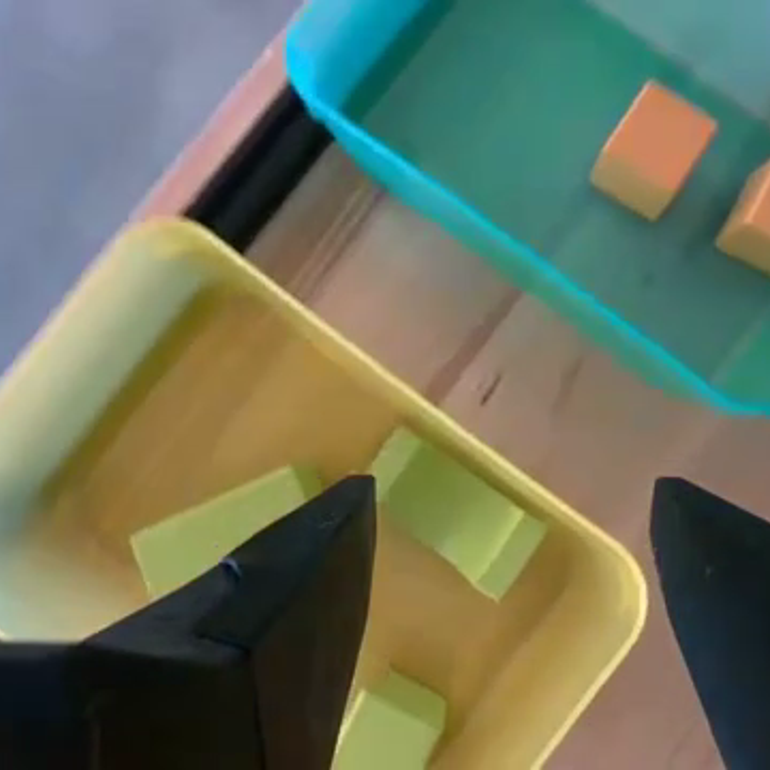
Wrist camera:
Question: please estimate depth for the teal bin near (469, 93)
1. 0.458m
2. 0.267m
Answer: 2

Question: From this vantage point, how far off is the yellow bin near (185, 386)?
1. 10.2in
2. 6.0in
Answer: 1

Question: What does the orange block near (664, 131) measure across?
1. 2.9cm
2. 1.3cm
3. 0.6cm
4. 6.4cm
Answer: 1

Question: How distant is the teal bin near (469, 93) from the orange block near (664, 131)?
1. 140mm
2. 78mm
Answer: 2

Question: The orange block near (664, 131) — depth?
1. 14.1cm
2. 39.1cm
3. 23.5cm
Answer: 3

